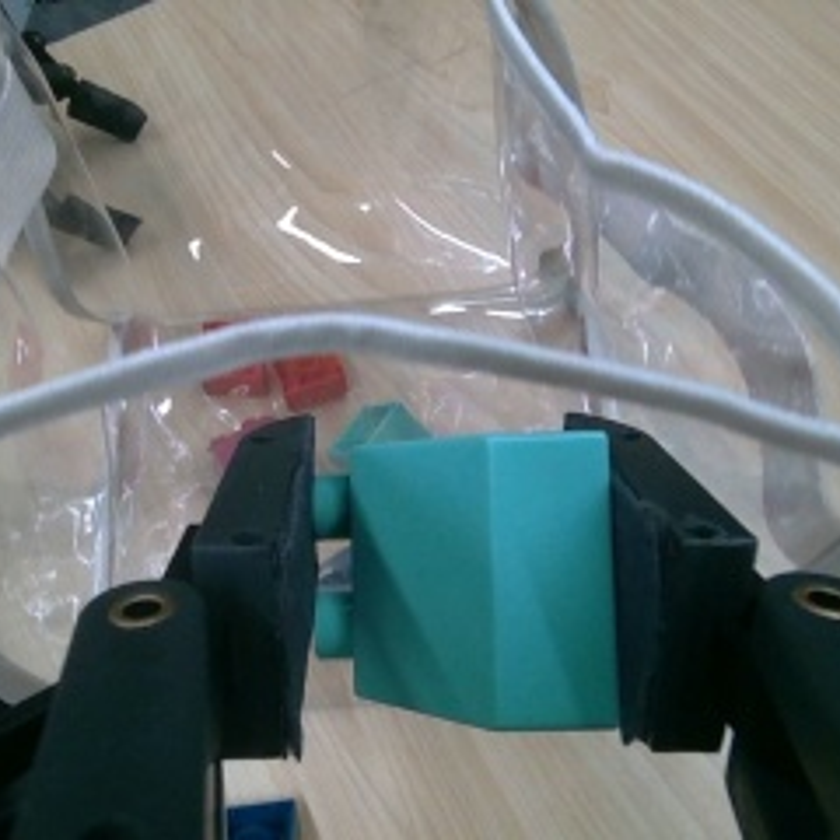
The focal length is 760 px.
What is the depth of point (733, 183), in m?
0.417
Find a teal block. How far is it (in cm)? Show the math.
Location: (484, 579)
Edges: (475, 439), (487, 726)
Apparent span = √((487 - 475)² + (726 - 439)²) = 287 px
Real span ≈ 3.2 cm
Distance from the camera = focal length · real span / apparent span = 760 · 3.2 / 287 = 8.5 cm
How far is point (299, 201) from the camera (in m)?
0.429
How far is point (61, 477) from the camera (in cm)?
36.1
